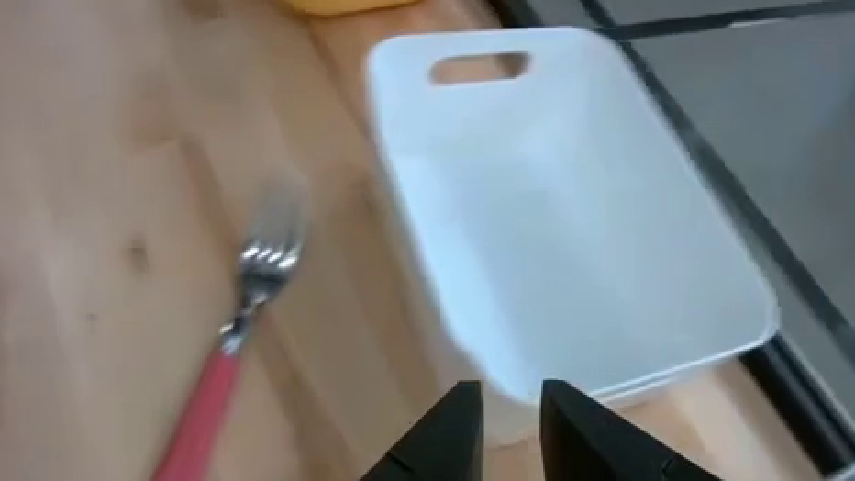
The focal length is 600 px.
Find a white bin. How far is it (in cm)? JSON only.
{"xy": [599, 289], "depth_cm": 32.9}
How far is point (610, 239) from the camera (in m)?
0.328
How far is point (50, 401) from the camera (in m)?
0.252
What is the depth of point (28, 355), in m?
0.259
